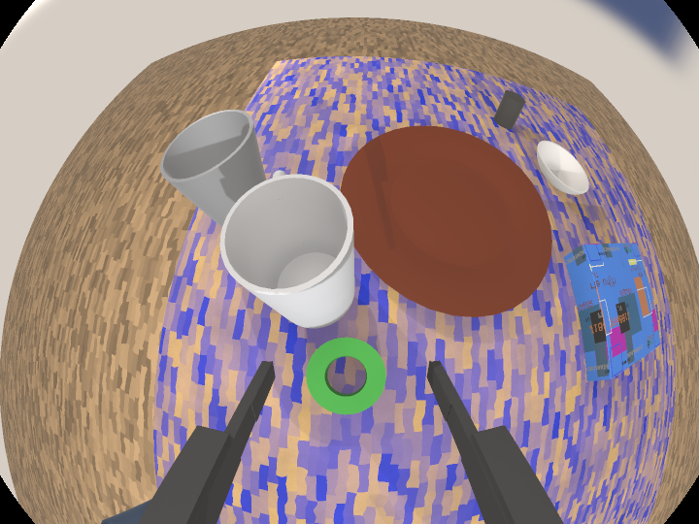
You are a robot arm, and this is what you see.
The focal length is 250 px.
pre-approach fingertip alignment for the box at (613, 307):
Right: 28.4 centimetres and up: 0.9 centimetres.
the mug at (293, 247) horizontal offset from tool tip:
Left: 5.0 centimetres.
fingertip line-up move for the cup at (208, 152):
Left: 13.9 centimetres and up: 15.3 centimetres.
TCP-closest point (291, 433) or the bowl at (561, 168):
Point (291, 433).
